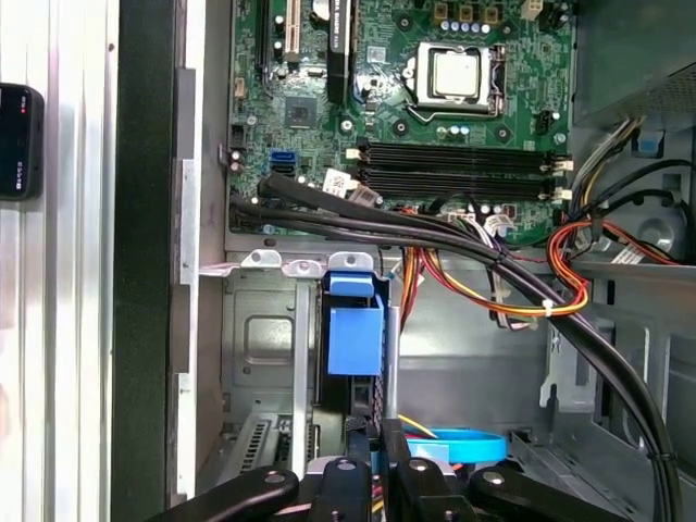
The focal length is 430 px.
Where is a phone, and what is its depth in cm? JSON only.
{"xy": [20, 102], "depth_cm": 29.2}
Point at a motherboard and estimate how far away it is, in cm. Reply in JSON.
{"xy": [407, 102], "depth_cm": 30.4}
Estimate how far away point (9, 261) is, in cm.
30.9
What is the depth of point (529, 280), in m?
0.244
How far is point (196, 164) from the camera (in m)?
0.152
